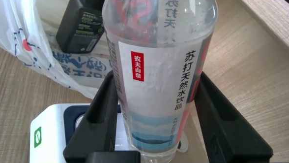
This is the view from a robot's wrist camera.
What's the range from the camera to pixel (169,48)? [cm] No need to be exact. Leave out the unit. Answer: 7
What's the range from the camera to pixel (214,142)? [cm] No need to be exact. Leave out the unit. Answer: 8
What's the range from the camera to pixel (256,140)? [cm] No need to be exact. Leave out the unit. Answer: 7
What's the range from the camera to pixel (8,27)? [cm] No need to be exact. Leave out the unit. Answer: 19
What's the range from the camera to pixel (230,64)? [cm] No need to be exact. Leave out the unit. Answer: 38
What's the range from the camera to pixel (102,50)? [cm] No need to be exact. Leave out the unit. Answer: 35
